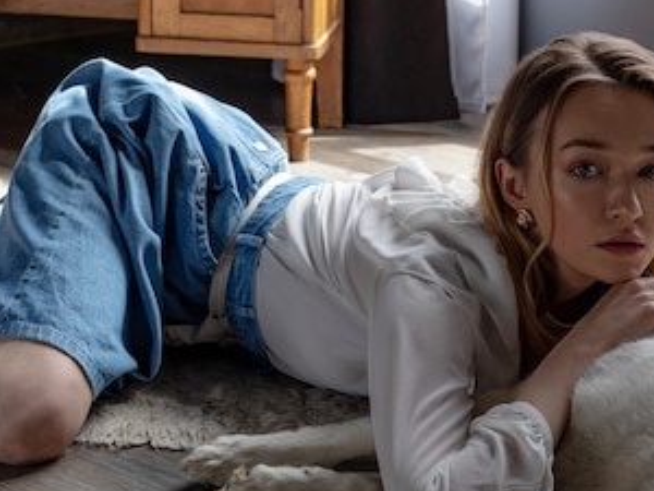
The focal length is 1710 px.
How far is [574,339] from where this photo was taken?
1.74 meters

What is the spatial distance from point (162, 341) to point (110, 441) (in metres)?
0.22

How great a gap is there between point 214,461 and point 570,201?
1.54 feet

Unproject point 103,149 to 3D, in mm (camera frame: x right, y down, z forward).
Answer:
(-260, -111, 2020)

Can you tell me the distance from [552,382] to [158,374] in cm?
61

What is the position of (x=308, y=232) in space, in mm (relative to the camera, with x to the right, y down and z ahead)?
(-22, -15, 2013)

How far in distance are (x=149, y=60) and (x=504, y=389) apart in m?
2.40

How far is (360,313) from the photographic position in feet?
6.40

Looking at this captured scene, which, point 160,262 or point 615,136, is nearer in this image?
point 615,136

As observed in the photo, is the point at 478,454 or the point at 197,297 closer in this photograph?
the point at 478,454

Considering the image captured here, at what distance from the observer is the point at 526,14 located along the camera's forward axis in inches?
149

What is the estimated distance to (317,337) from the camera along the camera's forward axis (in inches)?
79.4

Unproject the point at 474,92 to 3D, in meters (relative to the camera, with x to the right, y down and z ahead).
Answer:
(0.31, -0.32, 3.62)

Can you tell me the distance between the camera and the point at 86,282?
192cm

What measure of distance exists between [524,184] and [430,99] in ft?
5.87

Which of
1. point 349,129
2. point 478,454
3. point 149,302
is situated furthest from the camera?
point 349,129

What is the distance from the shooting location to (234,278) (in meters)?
2.05

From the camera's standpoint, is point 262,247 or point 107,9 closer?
point 262,247

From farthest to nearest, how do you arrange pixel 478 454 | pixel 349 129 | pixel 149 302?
pixel 349 129 → pixel 149 302 → pixel 478 454

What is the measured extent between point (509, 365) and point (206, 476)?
346 mm

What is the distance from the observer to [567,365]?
1.72m

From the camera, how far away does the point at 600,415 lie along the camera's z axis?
1.67 meters

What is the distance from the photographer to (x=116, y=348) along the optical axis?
6.34 feet
